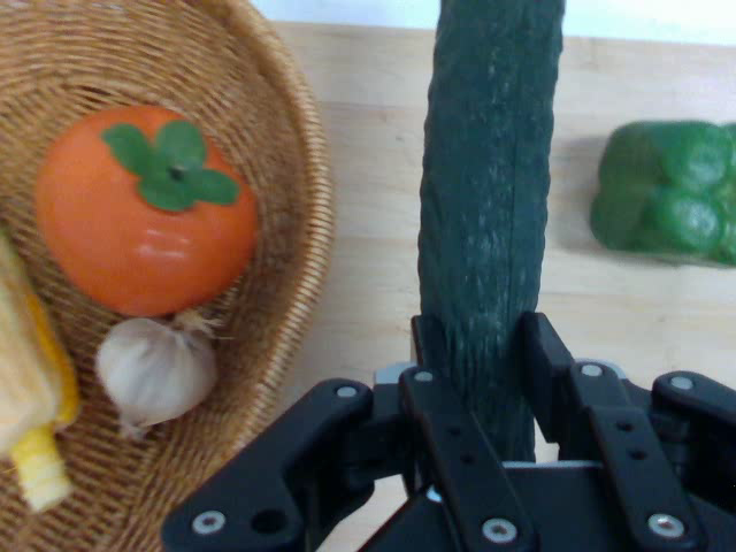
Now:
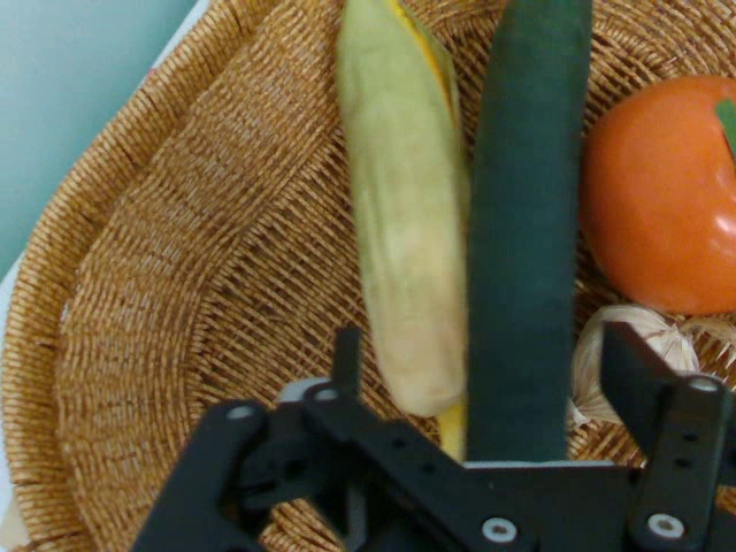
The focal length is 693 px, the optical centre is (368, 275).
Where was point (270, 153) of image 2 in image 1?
out of view
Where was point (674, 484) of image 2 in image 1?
on the gripper
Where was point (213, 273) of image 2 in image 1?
out of view
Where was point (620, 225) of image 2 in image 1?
[76, 250]
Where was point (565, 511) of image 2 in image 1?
on the gripper
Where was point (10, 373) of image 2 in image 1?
out of view
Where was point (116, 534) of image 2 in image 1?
out of view
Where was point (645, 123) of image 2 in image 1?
[70, 157]
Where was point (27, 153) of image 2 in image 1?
out of view
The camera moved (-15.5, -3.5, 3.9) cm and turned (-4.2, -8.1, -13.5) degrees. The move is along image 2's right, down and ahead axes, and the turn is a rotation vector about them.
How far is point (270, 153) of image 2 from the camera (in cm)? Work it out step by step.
Match in image 1: out of view, so can't triangulate
Depth ≈ 29.1 cm
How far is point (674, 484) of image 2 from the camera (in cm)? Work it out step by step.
Match in image 1: it moves with the camera, so can't triangulate
Depth ≈ 10.5 cm
